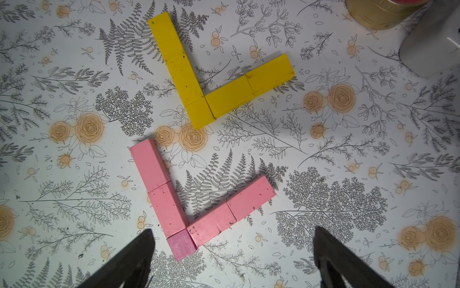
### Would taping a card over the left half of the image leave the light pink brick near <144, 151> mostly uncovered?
No

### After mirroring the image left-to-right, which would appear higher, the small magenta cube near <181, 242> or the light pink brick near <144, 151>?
The light pink brick

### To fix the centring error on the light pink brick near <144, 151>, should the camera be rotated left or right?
Left

